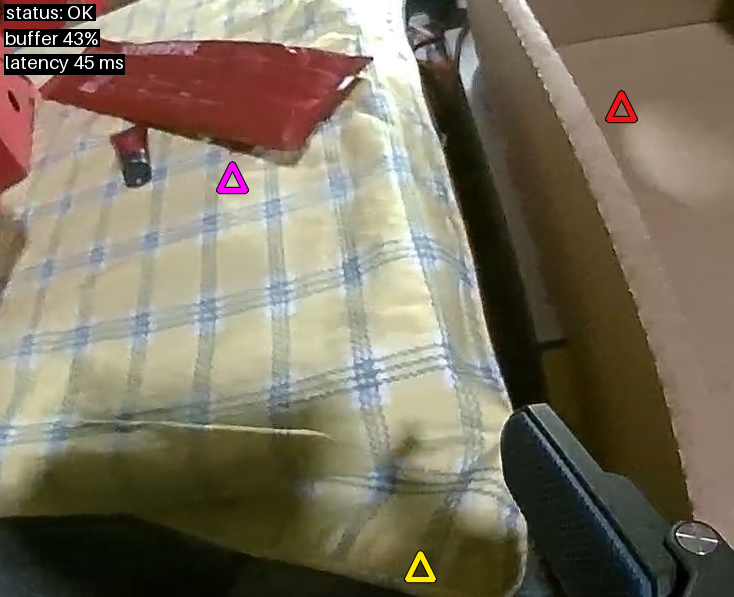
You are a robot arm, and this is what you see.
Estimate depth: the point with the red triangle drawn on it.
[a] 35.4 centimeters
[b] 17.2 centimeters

a

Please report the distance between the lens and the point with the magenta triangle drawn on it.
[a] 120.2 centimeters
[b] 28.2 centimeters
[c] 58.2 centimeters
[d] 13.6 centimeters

b

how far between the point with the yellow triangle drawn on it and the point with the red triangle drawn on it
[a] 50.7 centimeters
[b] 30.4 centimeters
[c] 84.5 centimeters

b

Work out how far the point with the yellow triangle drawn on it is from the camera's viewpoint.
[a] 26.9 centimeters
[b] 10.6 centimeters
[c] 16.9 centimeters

c

